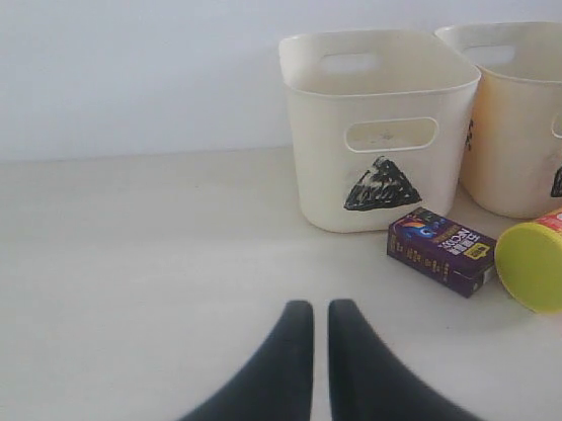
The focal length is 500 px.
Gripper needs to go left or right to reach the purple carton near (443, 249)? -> right
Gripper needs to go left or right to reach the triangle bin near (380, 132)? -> right
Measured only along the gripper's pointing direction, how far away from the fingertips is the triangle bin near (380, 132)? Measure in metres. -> 0.367 m
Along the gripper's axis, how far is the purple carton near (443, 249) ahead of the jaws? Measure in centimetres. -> 26.7 cm
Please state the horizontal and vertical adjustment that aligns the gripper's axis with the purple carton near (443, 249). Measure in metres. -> right: 0.096 m; down: 0.091 m
